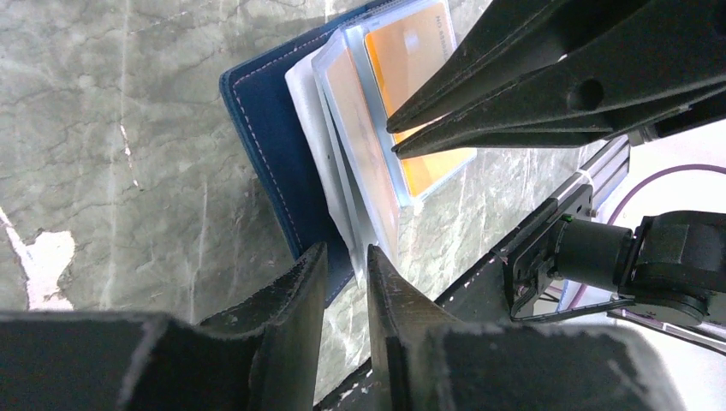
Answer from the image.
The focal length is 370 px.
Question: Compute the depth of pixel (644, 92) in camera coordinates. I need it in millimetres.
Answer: 83 mm

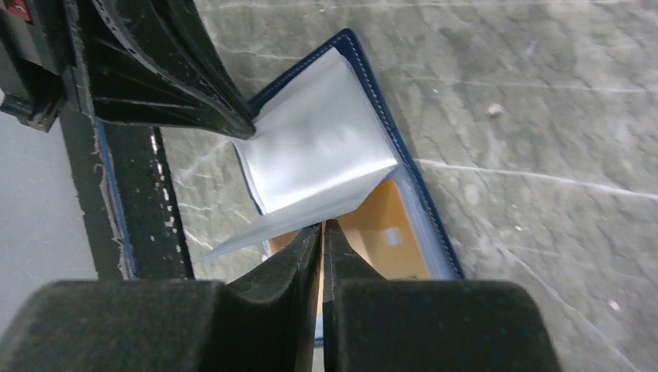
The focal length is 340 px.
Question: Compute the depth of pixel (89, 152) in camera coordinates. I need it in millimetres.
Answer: 291 mm

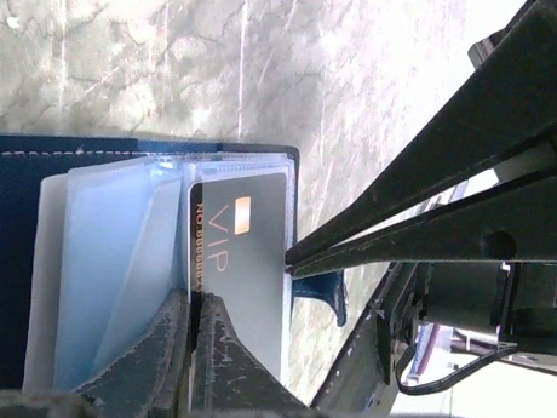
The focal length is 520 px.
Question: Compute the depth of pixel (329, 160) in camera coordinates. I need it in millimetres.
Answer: 262 mm

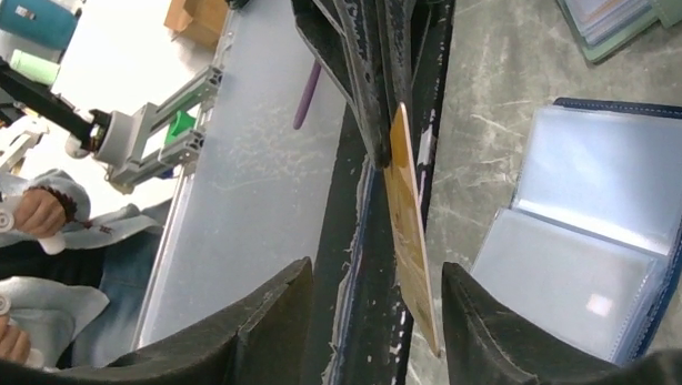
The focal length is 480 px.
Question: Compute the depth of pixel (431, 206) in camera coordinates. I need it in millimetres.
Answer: 348 mm

